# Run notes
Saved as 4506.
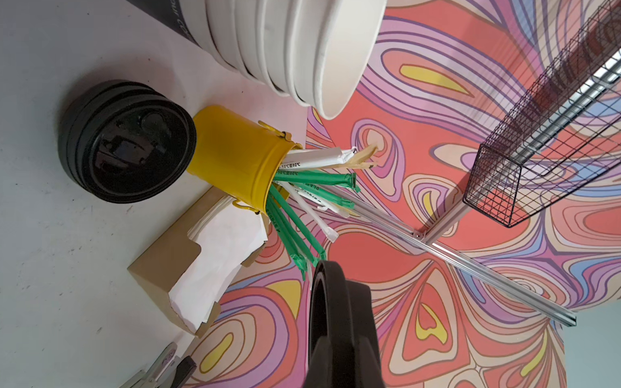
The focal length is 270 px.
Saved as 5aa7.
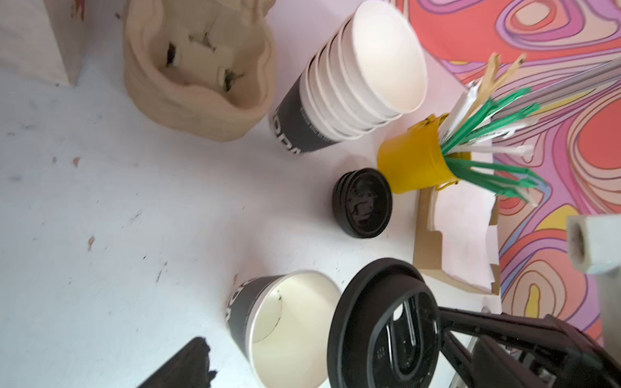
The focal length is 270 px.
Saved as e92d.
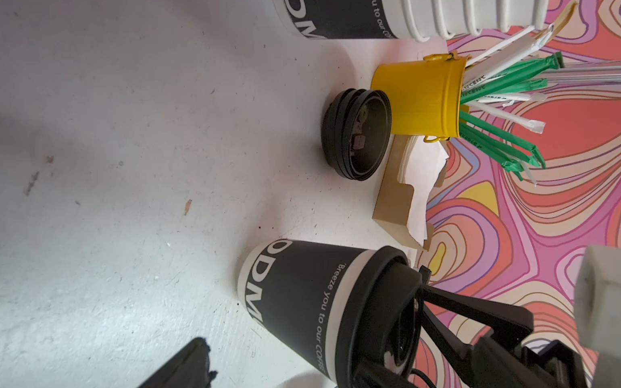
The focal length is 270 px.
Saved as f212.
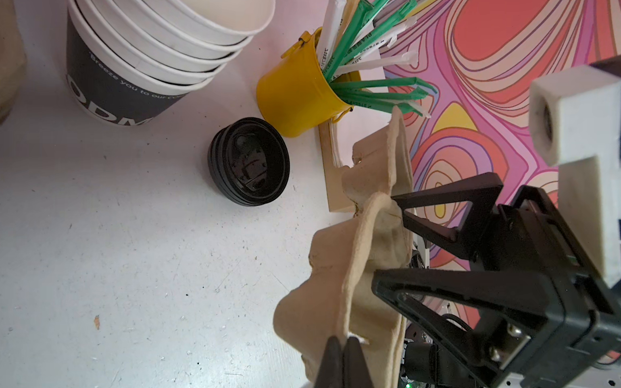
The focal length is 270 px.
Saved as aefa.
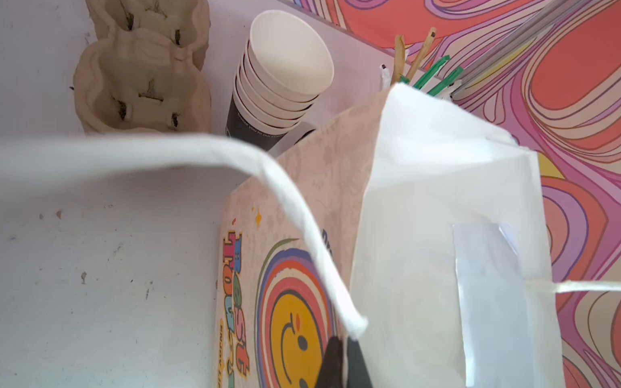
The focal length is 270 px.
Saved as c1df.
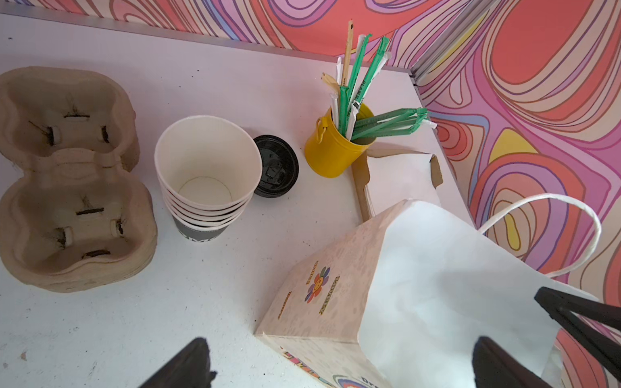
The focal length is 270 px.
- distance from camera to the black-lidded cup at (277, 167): 46.2 cm
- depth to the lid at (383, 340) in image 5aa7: 14.2 cm
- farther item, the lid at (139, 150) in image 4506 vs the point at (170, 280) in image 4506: The point at (170, 280) in image 4506
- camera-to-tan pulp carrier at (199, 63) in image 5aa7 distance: 25.9 cm
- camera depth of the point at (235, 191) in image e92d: 21.1 cm
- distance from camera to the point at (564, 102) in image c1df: 52.7 cm
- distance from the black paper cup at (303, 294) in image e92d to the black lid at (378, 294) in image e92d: 4.7 cm
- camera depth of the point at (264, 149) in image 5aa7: 33.8 cm
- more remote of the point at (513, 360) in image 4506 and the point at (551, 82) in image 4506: The point at (513, 360) in image 4506
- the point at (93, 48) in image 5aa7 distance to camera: 26.6 cm
